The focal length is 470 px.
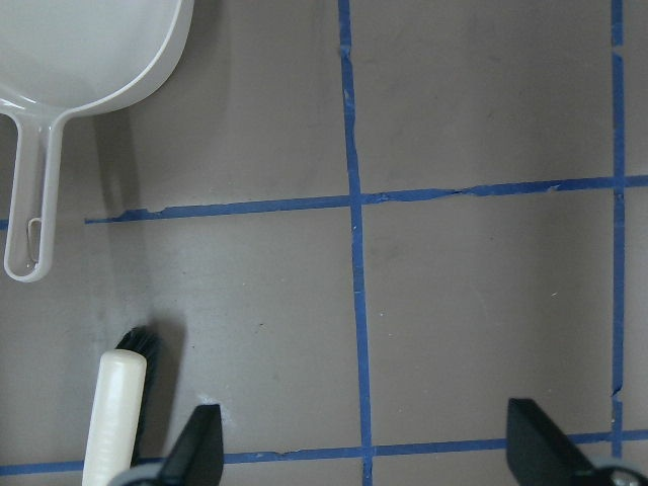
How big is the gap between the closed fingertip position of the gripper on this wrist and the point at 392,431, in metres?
0.316

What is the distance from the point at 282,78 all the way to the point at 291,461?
0.358 m

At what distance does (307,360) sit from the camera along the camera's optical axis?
1.454 feet

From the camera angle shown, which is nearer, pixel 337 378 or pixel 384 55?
pixel 384 55

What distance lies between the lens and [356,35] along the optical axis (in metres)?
0.413

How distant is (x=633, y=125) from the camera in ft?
1.358

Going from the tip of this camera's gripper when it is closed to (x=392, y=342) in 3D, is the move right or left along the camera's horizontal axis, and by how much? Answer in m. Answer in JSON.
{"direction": "right", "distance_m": 0.050}

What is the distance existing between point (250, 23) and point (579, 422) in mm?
475

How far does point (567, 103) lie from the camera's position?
41.4 centimetres

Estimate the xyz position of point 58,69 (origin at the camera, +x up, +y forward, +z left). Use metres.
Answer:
(0.157, 0.423, 0.242)

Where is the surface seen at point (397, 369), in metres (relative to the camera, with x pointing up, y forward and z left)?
(-0.118, 0.441, -0.067)

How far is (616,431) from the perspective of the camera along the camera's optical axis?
442mm

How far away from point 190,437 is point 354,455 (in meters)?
0.366

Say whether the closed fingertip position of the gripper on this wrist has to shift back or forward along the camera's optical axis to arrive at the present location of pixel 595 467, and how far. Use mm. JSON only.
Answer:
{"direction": "back", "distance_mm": 50}

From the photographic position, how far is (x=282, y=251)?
1.423ft

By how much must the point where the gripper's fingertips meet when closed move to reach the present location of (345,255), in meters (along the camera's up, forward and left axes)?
(0.046, 0.272, -0.006)

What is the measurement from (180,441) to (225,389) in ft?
1.124

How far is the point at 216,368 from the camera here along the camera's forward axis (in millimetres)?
446

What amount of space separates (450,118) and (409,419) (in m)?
0.281

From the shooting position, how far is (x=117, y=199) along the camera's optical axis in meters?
0.434

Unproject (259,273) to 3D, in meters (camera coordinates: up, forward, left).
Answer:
(-0.029, 0.436, 0.062)

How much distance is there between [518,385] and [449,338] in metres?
0.080

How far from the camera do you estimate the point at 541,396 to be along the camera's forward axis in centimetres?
44.1
